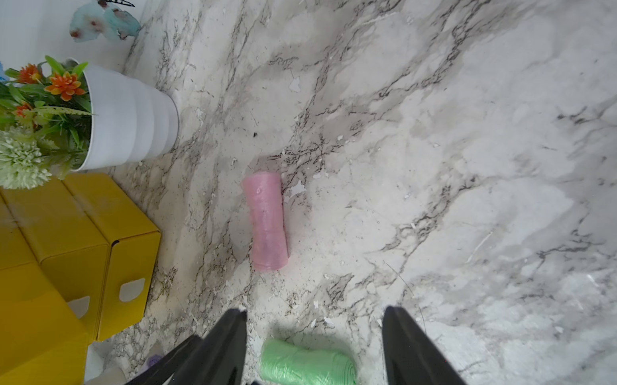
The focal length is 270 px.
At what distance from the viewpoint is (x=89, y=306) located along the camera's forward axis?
400mm

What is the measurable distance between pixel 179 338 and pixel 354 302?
340mm

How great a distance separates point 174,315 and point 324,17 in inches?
18.68

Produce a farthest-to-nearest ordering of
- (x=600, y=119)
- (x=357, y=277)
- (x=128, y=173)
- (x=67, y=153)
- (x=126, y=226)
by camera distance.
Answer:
(x=128, y=173), (x=126, y=226), (x=67, y=153), (x=357, y=277), (x=600, y=119)

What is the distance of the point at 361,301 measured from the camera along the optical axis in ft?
0.916

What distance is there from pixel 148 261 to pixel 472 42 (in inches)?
20.24

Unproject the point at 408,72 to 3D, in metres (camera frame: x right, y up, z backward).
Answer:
(0.088, 0.099, -0.229)

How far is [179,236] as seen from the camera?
431mm

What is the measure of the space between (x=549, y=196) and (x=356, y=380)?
228mm

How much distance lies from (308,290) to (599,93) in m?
0.288

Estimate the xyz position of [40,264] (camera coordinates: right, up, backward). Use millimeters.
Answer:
(-321, -79, -324)

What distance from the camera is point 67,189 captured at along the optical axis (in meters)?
0.445

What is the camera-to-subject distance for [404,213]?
24.7 centimetres

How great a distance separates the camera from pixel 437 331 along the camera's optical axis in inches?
9.63

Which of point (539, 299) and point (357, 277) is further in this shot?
point (357, 277)

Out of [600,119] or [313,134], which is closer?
[600,119]

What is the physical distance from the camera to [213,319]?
16.04 inches

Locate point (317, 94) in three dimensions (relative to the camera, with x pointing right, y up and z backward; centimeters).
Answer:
(1.0, 9.7, -27.7)

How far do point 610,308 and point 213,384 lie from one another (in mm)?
254

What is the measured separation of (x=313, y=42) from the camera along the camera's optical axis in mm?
272

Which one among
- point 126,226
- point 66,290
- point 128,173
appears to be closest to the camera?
point 66,290

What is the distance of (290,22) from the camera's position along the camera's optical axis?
283 millimetres

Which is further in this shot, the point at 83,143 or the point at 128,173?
the point at 128,173
